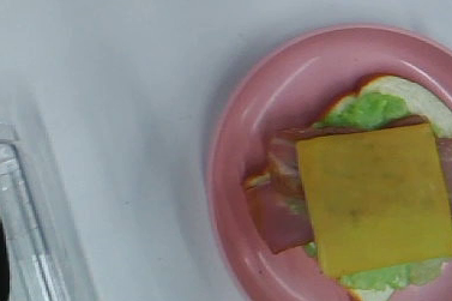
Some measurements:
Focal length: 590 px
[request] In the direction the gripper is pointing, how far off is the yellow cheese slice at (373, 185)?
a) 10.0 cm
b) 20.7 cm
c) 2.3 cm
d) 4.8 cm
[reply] b) 20.7 cm
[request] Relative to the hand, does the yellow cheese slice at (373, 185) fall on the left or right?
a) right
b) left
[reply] a) right
